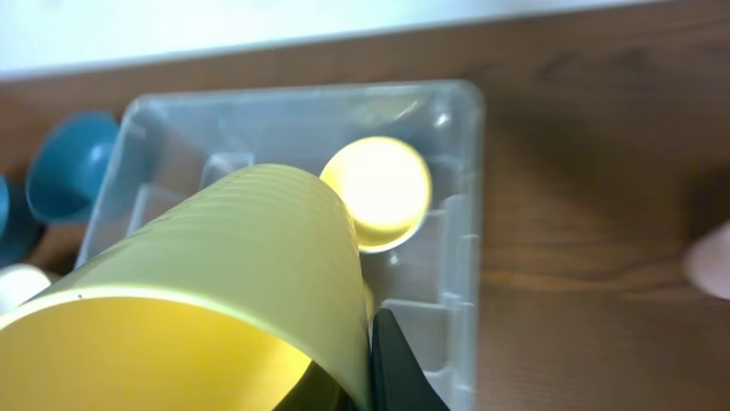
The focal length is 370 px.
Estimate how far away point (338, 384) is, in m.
0.068
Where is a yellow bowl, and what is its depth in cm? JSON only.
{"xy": [376, 172], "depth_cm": 38.7}
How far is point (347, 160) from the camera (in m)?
0.390
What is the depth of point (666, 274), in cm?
35.4
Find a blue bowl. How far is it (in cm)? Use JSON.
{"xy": [66, 171], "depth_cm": 55.9}
